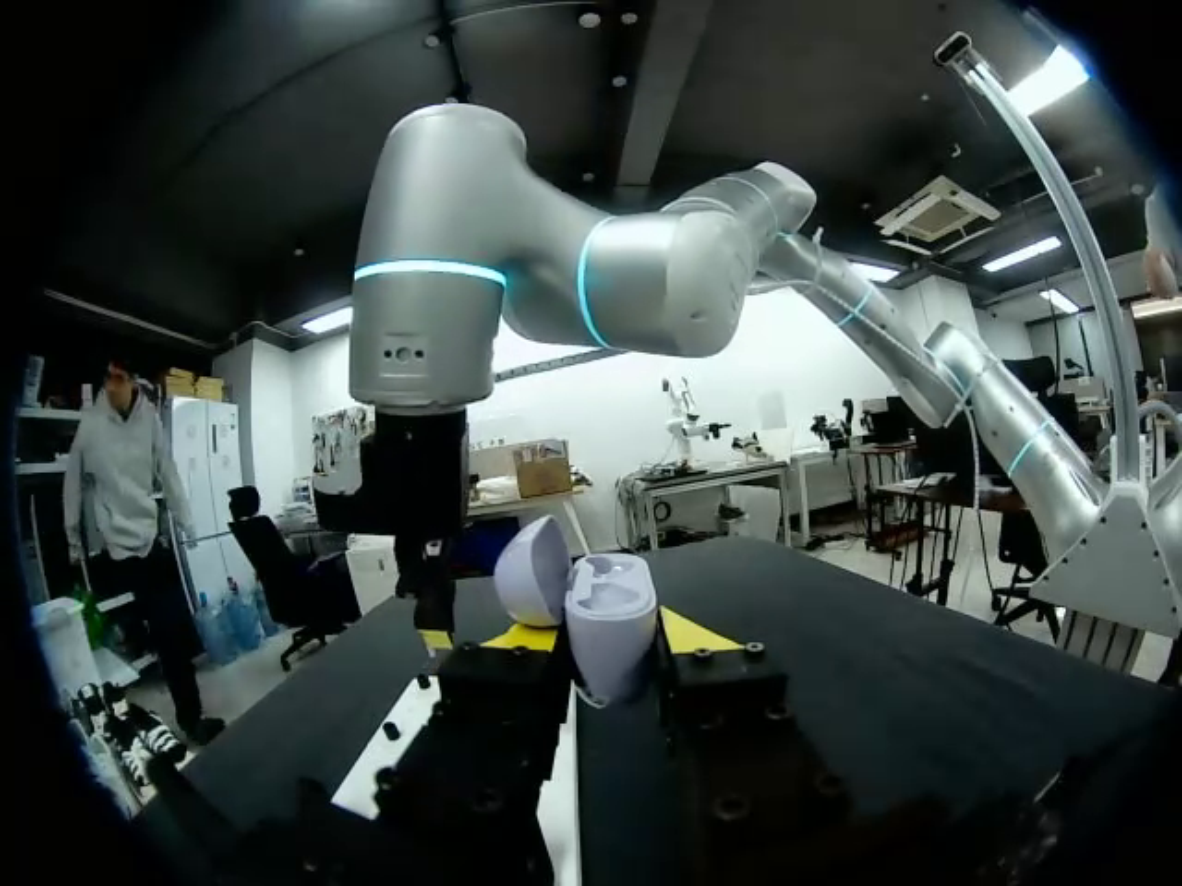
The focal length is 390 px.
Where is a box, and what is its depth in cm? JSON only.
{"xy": [540, 460], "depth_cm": 247.1}
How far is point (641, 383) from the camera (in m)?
3.176
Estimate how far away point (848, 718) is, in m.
0.184
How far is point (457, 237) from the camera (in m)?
0.164
